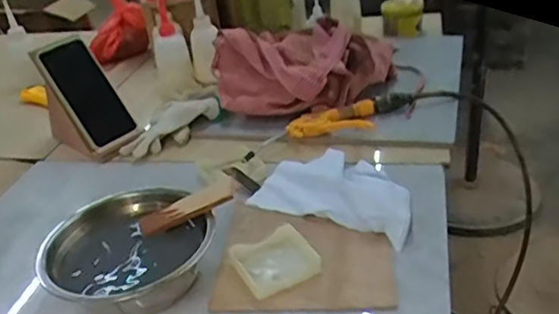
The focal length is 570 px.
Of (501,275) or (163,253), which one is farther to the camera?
(501,275)

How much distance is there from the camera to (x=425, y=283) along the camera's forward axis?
0.555 m

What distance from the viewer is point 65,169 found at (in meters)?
0.831

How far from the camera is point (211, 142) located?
85.9 cm

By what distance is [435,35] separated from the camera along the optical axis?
1.070 meters

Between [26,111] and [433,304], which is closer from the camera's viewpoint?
[433,304]

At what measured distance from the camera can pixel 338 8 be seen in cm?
119.0

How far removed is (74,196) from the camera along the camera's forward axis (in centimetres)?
77.7

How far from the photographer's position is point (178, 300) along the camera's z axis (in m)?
0.584

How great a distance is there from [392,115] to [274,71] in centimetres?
19.2

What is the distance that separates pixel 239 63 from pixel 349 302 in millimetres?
476

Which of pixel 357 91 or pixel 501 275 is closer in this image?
pixel 357 91

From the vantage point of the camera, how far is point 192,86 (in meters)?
1.057

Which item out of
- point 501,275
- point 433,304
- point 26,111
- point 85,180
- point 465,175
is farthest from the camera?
point 465,175

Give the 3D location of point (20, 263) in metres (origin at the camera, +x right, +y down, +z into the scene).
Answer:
(-0.305, 0.126, 0.678)

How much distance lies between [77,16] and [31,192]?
1.941 m

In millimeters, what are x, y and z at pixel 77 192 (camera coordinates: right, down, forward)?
(-276, 49, 782)

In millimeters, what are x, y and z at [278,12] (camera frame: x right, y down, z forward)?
(-1, -281, 1115)

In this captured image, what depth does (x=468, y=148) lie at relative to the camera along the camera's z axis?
5.648 feet

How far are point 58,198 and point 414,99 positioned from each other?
0.521 meters

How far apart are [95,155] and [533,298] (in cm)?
82.0

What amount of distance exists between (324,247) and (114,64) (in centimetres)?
83.8

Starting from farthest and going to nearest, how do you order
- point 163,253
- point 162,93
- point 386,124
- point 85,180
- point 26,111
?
point 26,111 → point 162,93 → point 386,124 → point 85,180 → point 163,253
